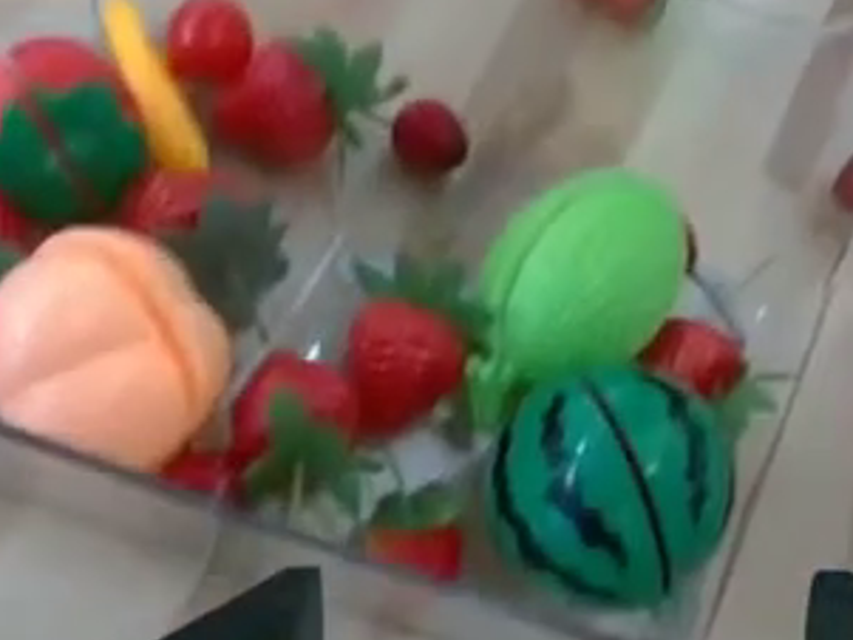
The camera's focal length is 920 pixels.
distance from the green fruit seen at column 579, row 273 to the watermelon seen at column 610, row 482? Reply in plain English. About 0.064 meters apart.
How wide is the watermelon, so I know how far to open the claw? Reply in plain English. About 0.055 meters, judging by the image.
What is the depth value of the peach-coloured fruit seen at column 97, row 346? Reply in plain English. About 0.192 meters from the camera.
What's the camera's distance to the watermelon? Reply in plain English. I'd say 0.203 meters.
